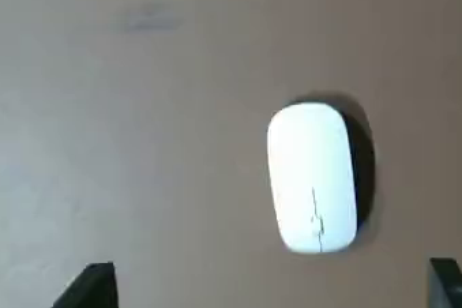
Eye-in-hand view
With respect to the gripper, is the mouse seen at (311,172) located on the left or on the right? Right.
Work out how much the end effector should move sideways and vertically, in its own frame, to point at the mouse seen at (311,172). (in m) Right: 0.012 metres, down: 0.035 metres.
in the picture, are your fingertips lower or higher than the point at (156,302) Higher.
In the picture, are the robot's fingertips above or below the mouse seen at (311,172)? Below.
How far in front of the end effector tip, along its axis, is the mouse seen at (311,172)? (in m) 0.211 metres.
